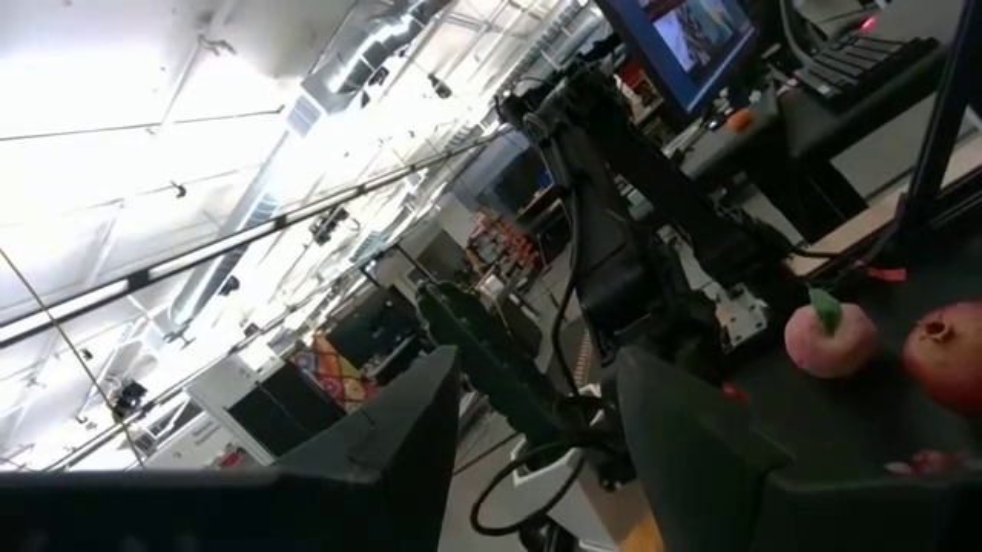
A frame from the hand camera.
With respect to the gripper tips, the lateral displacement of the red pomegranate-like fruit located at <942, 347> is 0.292 meters right.
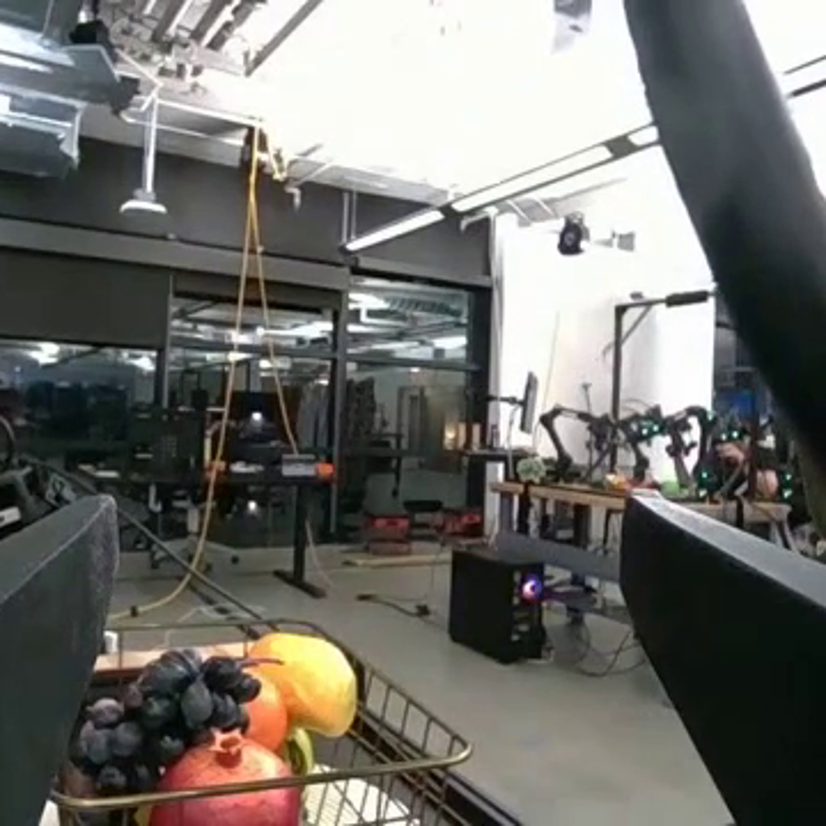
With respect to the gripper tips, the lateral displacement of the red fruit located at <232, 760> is 0.050 meters left.
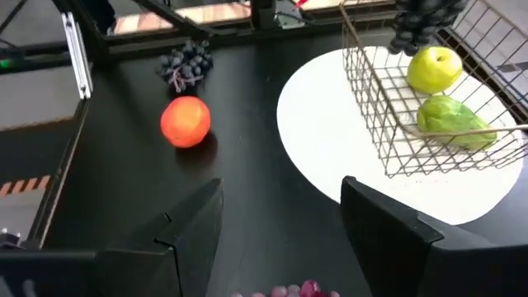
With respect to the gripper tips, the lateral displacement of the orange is 0.117 meters left.
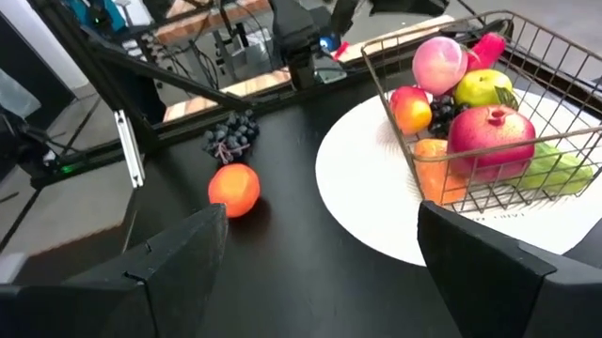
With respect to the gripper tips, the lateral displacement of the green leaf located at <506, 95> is 0.254 meters right.
